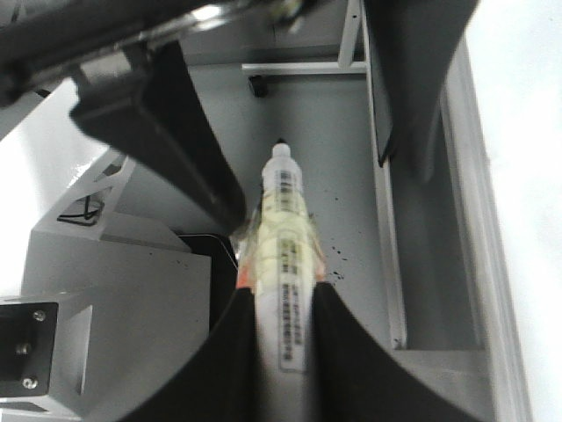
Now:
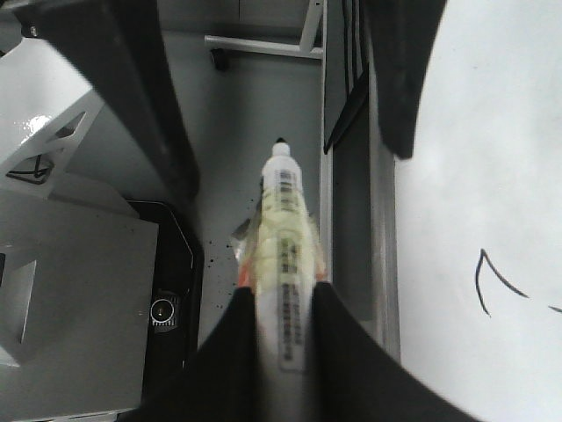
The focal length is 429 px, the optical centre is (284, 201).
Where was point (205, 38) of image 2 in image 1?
[242, 67]
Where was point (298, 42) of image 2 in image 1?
[336, 59]
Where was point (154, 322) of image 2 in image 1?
hidden
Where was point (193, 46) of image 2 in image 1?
[230, 76]
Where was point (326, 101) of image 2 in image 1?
[375, 112]
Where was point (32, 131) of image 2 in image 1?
[79, 171]
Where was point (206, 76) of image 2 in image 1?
[247, 103]
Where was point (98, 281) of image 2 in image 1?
[155, 321]
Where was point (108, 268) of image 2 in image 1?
[164, 307]
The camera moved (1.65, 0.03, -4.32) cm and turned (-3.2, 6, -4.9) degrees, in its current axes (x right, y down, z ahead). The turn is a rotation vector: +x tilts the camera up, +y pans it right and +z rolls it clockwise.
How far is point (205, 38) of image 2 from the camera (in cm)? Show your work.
Match in image 1: (242, 67)
Lens distortion: small
Without the rotation = (242, 67) rotated by (3.2, -6, 4.9) degrees = (208, 33)
Parallax in y = 33 − 38 = -5 px, too small to triangulate
Depth by eye ≈ 123.0 cm
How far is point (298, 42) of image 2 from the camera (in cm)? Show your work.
Match in image 1: (336, 59)
Lens distortion: small
Without the rotation = (336, 59) rotated by (3.2, -6, 4.9) degrees = (305, 36)
Parallax in x = 305 − 298 = 7 px, too small to triangulate
Depth by eye ≈ 121.3 cm
